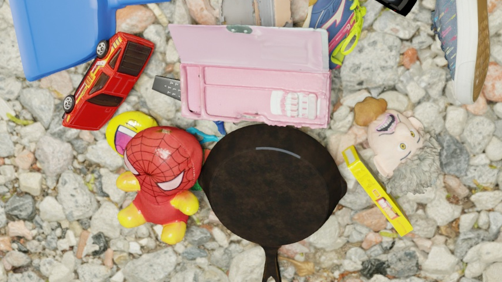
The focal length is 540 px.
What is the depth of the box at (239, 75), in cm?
79.4
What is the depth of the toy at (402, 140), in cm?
86.1
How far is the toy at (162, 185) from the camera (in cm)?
88.0
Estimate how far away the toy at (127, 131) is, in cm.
91.3
